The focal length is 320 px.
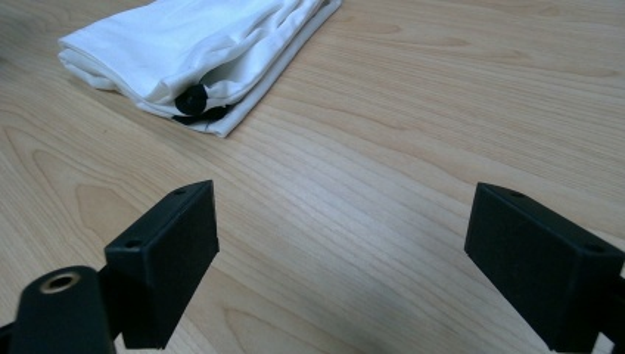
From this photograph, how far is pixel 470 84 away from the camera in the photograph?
0.196 meters

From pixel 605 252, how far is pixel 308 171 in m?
0.127

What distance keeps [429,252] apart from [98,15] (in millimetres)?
401

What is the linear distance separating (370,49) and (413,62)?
0.034m

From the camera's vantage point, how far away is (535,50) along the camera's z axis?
206 millimetres

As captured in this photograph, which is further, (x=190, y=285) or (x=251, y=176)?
(x=251, y=176)

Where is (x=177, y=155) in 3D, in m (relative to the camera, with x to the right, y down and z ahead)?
(-0.082, -0.013, 0.194)

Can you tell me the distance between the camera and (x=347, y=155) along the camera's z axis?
0.576ft

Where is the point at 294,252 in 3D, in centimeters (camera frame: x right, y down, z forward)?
(-0.8, 3.5, 14.6)

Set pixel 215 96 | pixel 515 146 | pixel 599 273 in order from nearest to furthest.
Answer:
1. pixel 599 273
2. pixel 515 146
3. pixel 215 96

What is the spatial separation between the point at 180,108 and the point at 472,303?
0.176 meters

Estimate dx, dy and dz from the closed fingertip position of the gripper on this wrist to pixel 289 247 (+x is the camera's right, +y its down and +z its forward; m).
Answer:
(-0.019, 0.026, 0.036)

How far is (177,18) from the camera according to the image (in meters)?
0.265

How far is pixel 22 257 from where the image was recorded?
0.544ft

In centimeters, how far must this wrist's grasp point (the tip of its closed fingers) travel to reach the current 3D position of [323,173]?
5.9

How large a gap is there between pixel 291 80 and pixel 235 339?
164 mm

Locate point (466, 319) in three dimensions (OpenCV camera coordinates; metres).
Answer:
(0.058, 0.054, 0.120)

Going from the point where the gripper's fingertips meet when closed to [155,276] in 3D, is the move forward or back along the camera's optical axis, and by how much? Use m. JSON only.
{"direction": "back", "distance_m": 0.048}

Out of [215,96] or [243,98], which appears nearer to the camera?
[215,96]

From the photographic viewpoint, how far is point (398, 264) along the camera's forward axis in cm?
13.6

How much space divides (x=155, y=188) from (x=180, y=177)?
0.048 ft

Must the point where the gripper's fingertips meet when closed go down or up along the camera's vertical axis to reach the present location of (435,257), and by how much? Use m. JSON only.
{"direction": "down", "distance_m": 0.028}

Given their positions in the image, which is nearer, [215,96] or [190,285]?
[190,285]

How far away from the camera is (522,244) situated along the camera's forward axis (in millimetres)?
76

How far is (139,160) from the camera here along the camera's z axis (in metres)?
0.197

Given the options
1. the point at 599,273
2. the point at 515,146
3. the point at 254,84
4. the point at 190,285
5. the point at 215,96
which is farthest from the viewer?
the point at 254,84

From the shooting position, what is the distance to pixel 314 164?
17.5 cm
